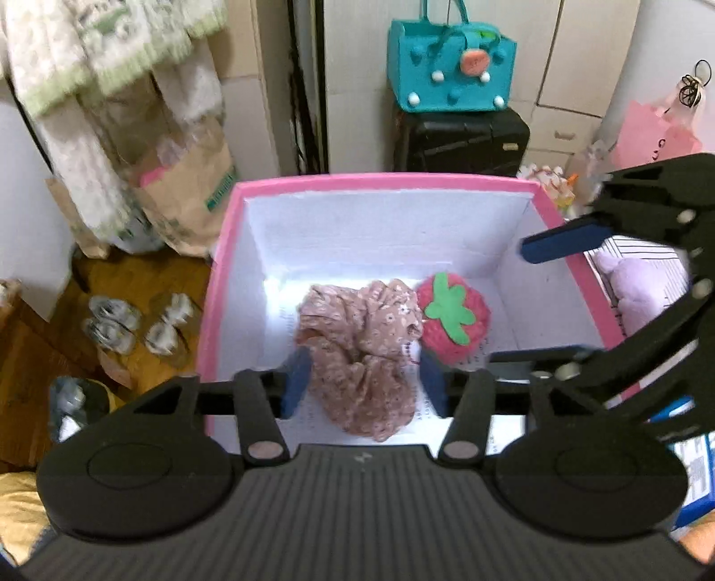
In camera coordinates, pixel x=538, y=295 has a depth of 8.4 inches.
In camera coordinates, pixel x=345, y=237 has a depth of 9.1 inches.
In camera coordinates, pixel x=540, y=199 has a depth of 8.0 inches.
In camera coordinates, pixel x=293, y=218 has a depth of 8.4 inches.
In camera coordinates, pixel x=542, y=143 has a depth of 40.2 inches.
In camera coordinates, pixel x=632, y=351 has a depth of 3.3 inches.
